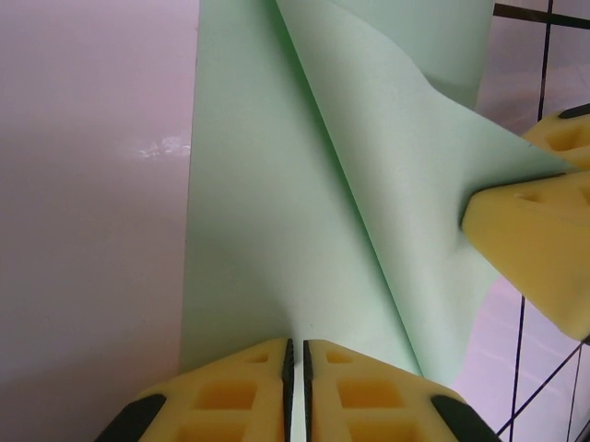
What is the distance between the camera and the spot at <263, 60>?
1. 7.7 cm
2. 2.9 cm
3. 1.8 cm
4. 4.7 cm

1

Next, the distance between the paper near <277, 184> and the spot at <513, 153>.
1. 21.1 cm
2. 3.6 cm
3. 11.6 cm
4. 6.4 cm

4

How far from the camera would you say the paper near <277, 184> is?
1. 12.2 cm
2. 8.5 cm
3. 5.9 cm

2

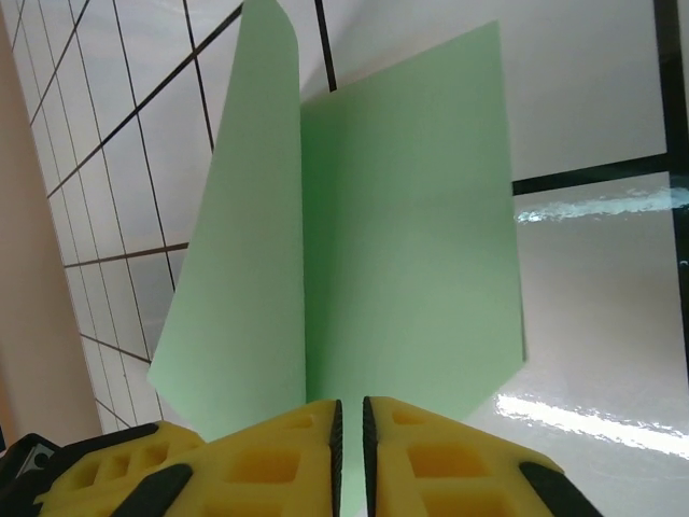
What is the distance between the camera and the paper near <409, 247>?
1. 9.3 cm
2. 5.9 cm
3. 14.7 cm

3

Next, the distance between the paper near <409, 247> and the spot at <94, 335>.
1. 54.3 cm
2. 24.7 cm

1

How far from the camera would you say the spot at <67, 307> is?
1. 19.9 cm
2. 35.6 cm
3. 63.7 cm

3

